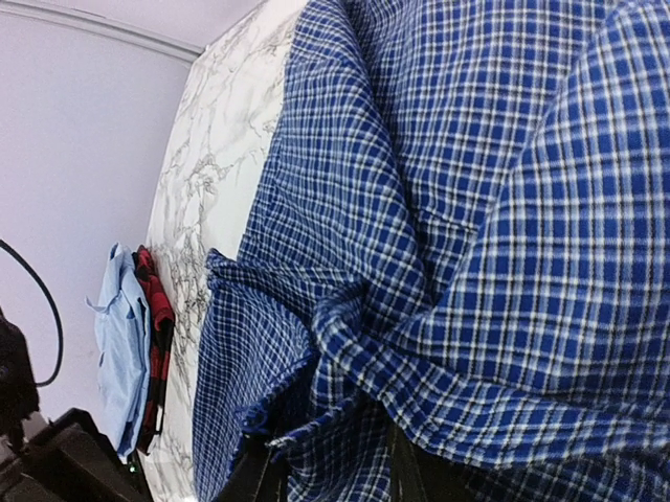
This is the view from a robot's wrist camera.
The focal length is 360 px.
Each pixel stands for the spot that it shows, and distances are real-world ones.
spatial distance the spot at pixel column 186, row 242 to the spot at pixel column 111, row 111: 15.2 in
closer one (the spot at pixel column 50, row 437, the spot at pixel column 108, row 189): the spot at pixel column 50, row 437
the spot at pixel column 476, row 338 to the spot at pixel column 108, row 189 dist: 26.0 in
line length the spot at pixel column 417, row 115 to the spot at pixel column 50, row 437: 9.4 in
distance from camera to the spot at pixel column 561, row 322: 2.7 in
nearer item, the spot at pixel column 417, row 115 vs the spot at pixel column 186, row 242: the spot at pixel column 417, row 115
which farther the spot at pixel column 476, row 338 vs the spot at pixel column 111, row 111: the spot at pixel column 111, row 111
